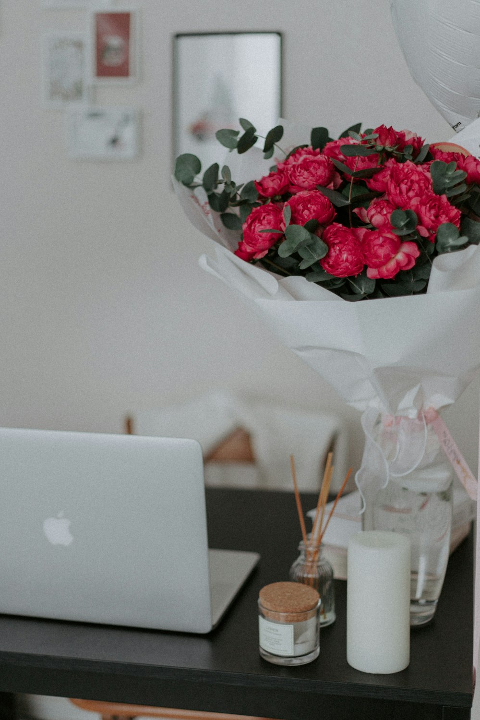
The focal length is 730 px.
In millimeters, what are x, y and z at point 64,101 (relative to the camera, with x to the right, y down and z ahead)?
(-578, -849, 2398)

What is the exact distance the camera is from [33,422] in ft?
8.54

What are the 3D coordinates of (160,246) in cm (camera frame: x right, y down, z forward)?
(-26, -37, 242)

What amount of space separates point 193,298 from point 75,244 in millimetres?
448

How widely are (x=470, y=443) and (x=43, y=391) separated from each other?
4.77 ft

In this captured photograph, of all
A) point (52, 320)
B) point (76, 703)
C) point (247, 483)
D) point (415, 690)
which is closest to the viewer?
point (415, 690)

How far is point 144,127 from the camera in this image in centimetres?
237

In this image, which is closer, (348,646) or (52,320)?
(348,646)

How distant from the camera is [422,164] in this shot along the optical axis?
0.84 metres

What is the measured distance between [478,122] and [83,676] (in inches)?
31.5

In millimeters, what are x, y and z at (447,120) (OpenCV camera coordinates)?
(298, -343, 1047)

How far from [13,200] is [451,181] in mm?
2003

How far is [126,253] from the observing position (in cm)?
245

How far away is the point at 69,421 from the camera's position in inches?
101

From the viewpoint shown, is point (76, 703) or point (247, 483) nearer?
point (76, 703)

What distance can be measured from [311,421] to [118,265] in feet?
2.80

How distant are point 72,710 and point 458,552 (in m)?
0.61

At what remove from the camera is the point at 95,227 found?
2451 millimetres

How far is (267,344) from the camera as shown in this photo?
94.5 inches

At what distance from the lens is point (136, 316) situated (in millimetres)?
2461

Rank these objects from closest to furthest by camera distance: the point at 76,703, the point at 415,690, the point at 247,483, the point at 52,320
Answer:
the point at 415,690
the point at 76,703
the point at 247,483
the point at 52,320

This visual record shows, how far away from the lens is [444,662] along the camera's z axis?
82 cm
